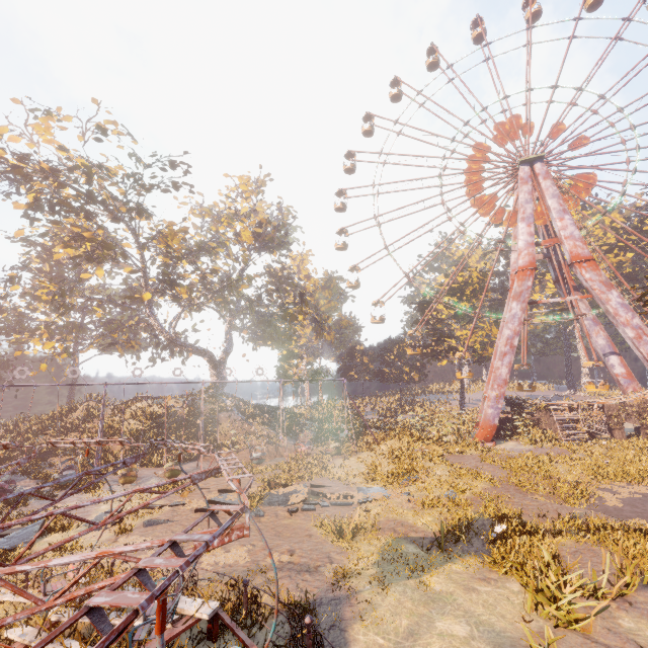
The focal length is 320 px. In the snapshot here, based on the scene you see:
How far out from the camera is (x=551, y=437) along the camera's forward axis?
26.5 meters

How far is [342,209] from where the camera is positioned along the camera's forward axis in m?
42.7

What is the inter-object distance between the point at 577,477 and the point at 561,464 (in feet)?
11.6

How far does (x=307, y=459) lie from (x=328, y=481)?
6.31 m

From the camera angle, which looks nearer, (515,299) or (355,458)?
(355,458)

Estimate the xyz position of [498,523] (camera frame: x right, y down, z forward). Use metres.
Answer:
(6.36, 7.28, 11.79)

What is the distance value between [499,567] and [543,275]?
56.7 metres

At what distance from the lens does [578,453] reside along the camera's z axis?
23688 mm

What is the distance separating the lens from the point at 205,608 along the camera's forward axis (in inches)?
252

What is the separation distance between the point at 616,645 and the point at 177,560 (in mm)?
9236

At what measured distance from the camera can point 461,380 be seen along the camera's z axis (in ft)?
149

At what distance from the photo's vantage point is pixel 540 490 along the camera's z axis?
15.8m

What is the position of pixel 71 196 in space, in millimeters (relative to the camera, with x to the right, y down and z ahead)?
(-17872, -8990, 22922)

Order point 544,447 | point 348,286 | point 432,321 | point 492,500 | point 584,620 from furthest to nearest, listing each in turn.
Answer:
point 432,321, point 348,286, point 544,447, point 492,500, point 584,620

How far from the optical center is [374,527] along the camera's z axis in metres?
11.9

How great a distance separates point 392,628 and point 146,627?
16.1ft

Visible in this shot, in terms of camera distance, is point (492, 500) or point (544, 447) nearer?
point (492, 500)

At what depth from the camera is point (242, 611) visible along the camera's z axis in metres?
7.44

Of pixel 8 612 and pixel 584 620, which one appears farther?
pixel 8 612

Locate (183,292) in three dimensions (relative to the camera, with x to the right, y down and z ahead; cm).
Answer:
(-1227, -279, 2836)

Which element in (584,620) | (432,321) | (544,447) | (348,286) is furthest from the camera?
(432,321)

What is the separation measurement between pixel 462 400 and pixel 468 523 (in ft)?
118

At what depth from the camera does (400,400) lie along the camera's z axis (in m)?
54.4
